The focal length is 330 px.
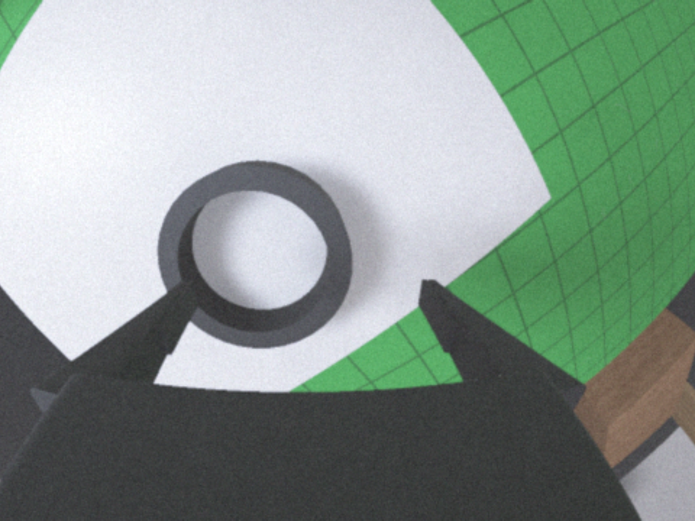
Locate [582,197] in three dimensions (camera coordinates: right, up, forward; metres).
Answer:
(0.165, 0.042, 0.187)

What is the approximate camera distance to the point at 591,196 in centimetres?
18.7

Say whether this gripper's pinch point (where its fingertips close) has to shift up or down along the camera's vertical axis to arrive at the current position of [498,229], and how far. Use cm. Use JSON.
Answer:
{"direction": "up", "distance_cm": 3.1}

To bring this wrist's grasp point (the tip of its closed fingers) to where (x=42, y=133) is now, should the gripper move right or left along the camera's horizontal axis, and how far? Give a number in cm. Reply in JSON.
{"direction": "left", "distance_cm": 16.7}

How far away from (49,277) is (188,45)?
0.601 ft

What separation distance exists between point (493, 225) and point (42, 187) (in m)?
0.283

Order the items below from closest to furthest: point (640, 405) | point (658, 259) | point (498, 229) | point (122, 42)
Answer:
point (122, 42) → point (498, 229) → point (658, 259) → point (640, 405)

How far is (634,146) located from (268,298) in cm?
29.0

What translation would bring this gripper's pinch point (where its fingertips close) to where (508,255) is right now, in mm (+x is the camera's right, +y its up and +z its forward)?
(120, 16, 72)

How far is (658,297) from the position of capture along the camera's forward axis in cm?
24.2

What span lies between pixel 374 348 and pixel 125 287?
0.549 ft

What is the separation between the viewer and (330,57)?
5.54 inches

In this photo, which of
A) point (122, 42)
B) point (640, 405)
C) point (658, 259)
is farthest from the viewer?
point (640, 405)

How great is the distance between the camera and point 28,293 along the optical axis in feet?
0.546

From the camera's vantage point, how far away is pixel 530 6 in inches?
5.34

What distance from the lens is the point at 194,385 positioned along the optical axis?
0.692 feet

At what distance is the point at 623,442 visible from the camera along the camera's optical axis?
71.2cm

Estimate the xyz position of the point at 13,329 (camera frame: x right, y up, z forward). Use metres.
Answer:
(-1.343, -0.290, 0.822)

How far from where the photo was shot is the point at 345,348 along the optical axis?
0.684 ft

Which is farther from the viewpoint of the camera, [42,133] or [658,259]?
[658,259]

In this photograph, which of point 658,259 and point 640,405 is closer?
point 658,259

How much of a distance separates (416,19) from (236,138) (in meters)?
0.113

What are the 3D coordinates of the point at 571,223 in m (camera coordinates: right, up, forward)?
(0.157, 0.025, 0.194)

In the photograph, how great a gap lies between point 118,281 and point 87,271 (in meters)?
0.025

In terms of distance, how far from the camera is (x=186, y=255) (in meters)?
0.160

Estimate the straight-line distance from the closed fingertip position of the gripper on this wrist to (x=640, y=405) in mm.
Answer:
1087

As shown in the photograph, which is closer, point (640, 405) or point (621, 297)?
point (621, 297)
